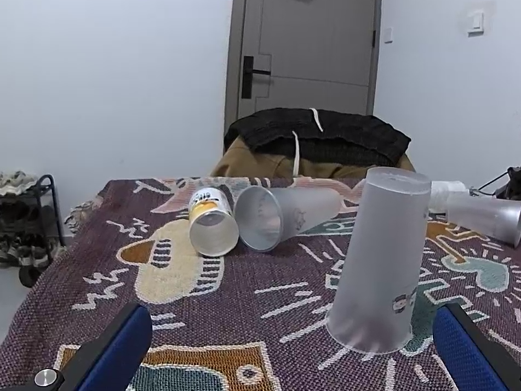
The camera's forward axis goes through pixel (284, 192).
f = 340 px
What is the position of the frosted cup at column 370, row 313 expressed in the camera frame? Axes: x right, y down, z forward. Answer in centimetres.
(6.7, 9.0, 26.8)

